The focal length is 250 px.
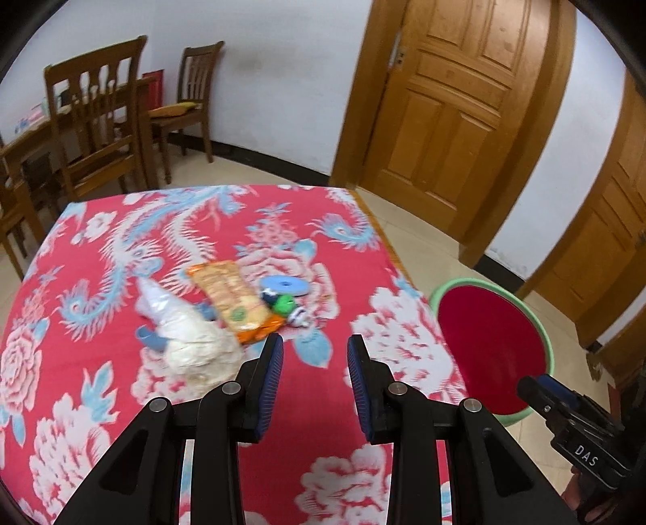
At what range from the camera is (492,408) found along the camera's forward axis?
0.331 meters

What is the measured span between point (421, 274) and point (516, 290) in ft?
2.310

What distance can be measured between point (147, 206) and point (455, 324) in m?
0.567

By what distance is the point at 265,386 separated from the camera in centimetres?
8.3

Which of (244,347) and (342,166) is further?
(342,166)

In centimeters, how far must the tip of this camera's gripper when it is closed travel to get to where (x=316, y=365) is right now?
8.3

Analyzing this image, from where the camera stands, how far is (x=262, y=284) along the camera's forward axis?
9.66 inches

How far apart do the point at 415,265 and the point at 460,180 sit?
1.985 feet

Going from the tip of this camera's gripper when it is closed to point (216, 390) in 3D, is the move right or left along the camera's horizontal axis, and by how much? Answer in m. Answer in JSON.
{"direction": "left", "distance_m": 0.034}

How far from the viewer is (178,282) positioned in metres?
0.232

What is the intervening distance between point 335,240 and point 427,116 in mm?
1286

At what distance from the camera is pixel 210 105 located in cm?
136.5

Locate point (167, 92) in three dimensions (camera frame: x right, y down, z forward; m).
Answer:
(-1.203, -1.476, 1.310)

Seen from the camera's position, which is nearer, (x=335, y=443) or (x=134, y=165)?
(x=335, y=443)

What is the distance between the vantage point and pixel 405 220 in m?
1.433

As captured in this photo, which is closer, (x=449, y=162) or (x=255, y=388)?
(x=255, y=388)

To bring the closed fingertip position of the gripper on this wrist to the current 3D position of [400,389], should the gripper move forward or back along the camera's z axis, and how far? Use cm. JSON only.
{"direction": "back", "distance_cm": 5.6}

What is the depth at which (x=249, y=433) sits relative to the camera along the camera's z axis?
6.4 cm

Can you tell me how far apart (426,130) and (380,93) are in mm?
338

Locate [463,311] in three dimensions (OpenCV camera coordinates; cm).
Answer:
(26.3, 6.4, 39.3)

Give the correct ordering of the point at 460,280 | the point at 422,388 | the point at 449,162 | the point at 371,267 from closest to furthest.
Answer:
the point at 422,388 < the point at 371,267 < the point at 460,280 < the point at 449,162

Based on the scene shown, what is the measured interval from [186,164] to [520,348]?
2.013 meters

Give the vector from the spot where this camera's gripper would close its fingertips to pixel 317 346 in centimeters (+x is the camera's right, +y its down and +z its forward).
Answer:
(0.0, 2.7, 8.5)

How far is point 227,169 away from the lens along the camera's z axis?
59.83 inches

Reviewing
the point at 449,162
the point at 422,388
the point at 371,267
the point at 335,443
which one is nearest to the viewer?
the point at 335,443

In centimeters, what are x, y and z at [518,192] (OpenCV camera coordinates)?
(97.2, -40.7, 86.3)

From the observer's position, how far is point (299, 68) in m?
0.998
